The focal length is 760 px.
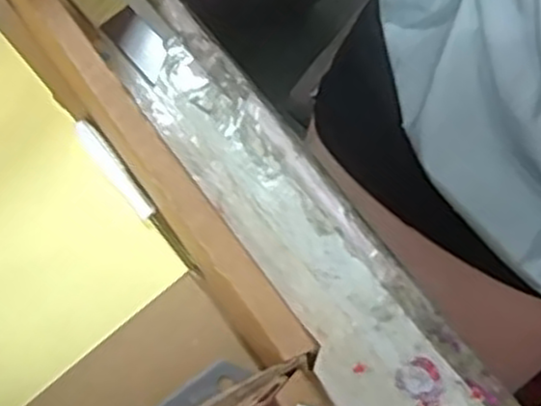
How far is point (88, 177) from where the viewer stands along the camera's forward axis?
1.037 feet

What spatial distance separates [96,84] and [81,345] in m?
0.10

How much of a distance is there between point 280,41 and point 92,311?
0.92 metres

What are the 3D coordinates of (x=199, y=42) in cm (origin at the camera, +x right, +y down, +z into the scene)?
(-3.2, -7.2, 33.8)

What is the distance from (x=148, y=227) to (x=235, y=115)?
6.2 centimetres

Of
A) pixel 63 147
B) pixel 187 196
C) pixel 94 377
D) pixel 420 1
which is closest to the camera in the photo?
pixel 187 196

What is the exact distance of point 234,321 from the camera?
292 millimetres

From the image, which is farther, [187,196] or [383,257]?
[383,257]

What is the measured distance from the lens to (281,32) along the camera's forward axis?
1.17 meters

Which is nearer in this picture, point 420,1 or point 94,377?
point 94,377

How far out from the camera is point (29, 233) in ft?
1.02

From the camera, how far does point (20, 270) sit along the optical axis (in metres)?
0.30

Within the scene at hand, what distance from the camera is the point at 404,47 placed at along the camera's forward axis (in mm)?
421

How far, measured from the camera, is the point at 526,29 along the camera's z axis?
34.1 centimetres

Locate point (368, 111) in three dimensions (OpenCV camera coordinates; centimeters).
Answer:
(6.2, -5.9, 49.8)

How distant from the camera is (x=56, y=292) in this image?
0.30 m

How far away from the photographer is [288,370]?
0.789ft

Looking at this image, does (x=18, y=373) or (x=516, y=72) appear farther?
(x=516, y=72)

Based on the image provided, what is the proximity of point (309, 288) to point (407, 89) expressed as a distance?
0.16 metres

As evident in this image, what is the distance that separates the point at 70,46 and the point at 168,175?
65 millimetres

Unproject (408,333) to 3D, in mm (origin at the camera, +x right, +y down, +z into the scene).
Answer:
(50, 48, 297)

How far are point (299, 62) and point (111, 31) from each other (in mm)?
840

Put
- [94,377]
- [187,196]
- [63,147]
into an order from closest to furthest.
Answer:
1. [187,196]
2. [94,377]
3. [63,147]
